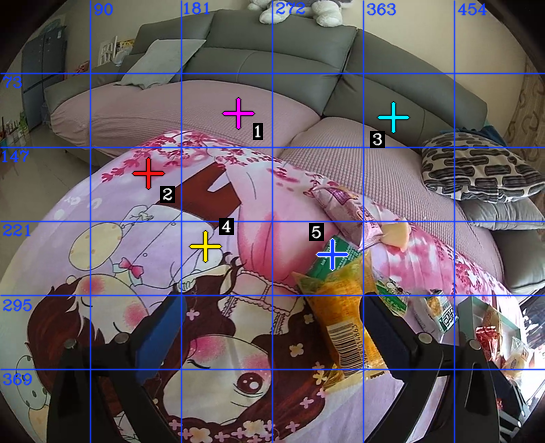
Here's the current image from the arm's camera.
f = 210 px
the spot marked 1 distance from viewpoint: 49 cm
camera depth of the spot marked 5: 20 cm
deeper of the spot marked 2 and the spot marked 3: the spot marked 3
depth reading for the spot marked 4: 19 cm
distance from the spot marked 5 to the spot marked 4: 12 cm
